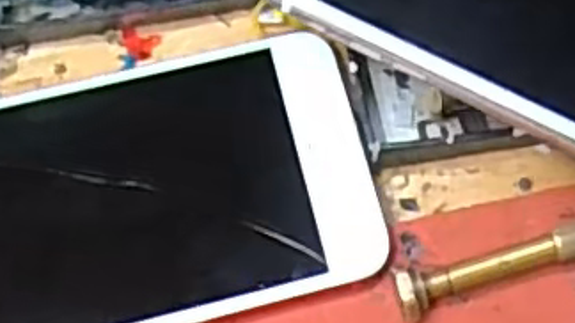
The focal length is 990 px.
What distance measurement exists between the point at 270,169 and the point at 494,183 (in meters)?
0.062

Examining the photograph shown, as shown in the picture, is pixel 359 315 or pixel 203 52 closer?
pixel 359 315

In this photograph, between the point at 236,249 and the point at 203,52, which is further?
the point at 203,52

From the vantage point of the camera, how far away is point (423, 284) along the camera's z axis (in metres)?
0.248

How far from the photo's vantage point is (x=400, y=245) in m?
0.263

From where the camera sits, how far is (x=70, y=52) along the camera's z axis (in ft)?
0.968

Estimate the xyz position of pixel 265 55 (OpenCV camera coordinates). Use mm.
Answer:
(-6, -30, 282)

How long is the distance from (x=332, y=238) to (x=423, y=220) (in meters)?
0.027

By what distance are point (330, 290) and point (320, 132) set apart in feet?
0.142

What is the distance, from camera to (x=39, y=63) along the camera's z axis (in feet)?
0.963

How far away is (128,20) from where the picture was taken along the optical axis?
29.4cm

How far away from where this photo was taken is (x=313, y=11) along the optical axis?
0.251m

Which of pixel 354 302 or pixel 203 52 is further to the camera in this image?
pixel 203 52

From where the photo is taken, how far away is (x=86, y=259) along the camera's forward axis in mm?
265

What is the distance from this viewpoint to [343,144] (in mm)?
269

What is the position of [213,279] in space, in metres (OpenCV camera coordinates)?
(-0.019, 0.030, 0.258)

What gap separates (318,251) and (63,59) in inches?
3.85

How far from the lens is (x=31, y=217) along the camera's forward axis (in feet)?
0.886

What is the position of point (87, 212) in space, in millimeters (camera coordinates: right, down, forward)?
(-53, 13, 271)
